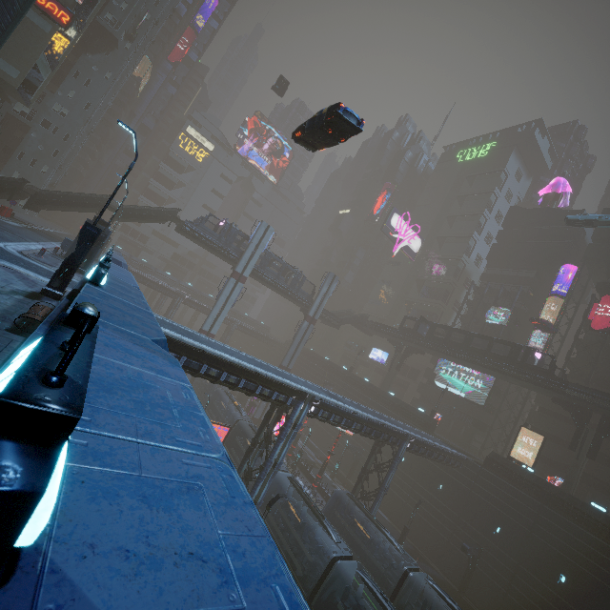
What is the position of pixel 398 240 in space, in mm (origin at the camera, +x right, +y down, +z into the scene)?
(22817, -15636, 74125)

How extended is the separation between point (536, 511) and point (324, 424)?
31225 mm

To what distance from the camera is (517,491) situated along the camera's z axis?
104 feet

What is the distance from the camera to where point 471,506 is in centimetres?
3403

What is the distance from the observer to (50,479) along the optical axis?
0.81 meters

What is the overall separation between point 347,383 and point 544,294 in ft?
126

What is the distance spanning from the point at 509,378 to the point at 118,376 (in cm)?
4713

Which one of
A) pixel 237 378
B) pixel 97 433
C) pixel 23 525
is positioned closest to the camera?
pixel 23 525

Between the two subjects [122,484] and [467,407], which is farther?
[467,407]

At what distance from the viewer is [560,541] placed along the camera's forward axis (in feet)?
91.6

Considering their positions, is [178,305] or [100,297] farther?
[178,305]

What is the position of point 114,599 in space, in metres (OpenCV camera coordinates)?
(-0.53, 0.82, 0.85)

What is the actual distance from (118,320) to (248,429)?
102ft

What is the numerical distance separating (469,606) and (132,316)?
42.5m

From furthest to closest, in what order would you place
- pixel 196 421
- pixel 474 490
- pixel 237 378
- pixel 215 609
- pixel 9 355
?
pixel 474 490 > pixel 237 378 > pixel 9 355 > pixel 196 421 > pixel 215 609

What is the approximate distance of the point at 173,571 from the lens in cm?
102

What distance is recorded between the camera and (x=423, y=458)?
39.8 meters

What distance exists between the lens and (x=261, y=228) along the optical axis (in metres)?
42.5

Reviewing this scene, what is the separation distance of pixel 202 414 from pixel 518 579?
4194cm

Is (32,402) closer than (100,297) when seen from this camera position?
Yes

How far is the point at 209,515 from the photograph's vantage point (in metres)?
1.37

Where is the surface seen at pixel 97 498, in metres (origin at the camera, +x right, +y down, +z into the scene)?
(-0.78, 0.73, 1.15)

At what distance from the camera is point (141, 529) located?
1.12m
